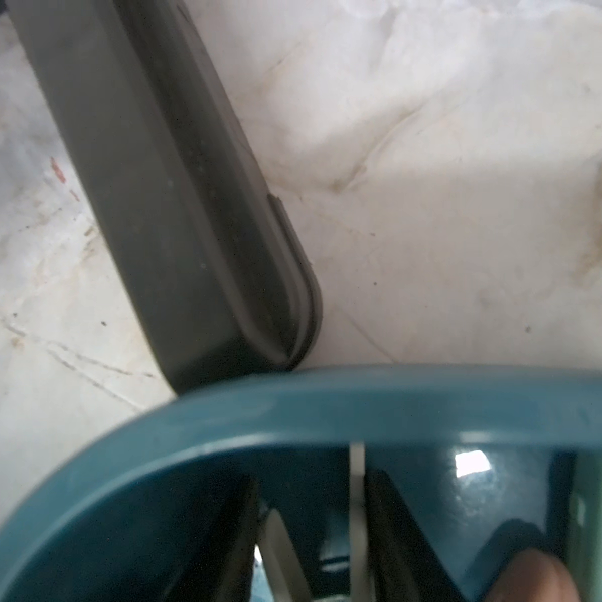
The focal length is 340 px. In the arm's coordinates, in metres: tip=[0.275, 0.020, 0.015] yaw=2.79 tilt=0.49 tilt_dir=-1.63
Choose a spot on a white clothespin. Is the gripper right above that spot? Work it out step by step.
White clothespin: at (357, 500)
Where the gripper would land: (317, 489)
Gap right in the picture: about 0.012 m
Gap up in the picture: about 0.001 m
Picture right, in the arm's axes = (cos(yaw), sin(yaw)) = (cos(2.79), sin(2.79)) = (-0.939, 0.344)
Picture up, in the arm's axes = (-sin(yaw), cos(yaw)) = (-0.344, -0.939)
Move = gap right * picture right + gap up * picture up = 0.012 * (-0.939, 0.344) + 0.001 * (-0.344, -0.939) = (-0.012, 0.003) m
New position = tip + move = (0.275, 0.020) + (-0.012, 0.003) = (0.263, 0.023) m
Distance to move = sqrt((-0.012)^2 + 0.003^2) = 0.012 m
Lined up (within 0.02 m)? 0.012 < 0.02, so yes
